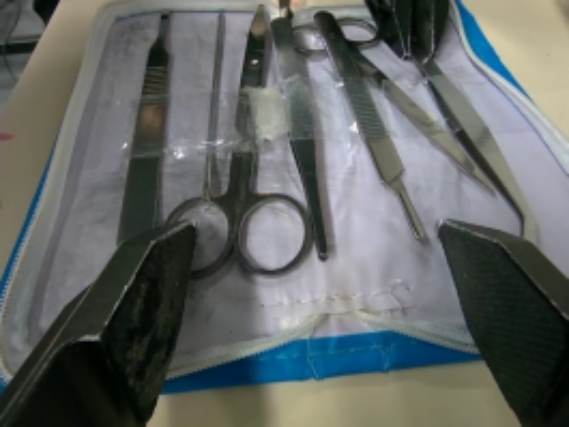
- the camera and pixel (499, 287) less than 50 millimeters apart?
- No.
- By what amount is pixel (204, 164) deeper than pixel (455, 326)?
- ~28 millimeters.
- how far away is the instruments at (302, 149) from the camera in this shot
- ~116 millimeters.
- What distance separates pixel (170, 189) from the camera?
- ~110 millimeters.
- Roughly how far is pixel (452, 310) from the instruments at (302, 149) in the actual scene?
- ~65 millimeters.
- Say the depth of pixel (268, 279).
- ~95 millimeters.
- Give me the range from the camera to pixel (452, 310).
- ~91 millimeters.
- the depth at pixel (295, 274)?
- ~96 millimeters.
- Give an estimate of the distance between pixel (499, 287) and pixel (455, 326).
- ~20 millimeters.
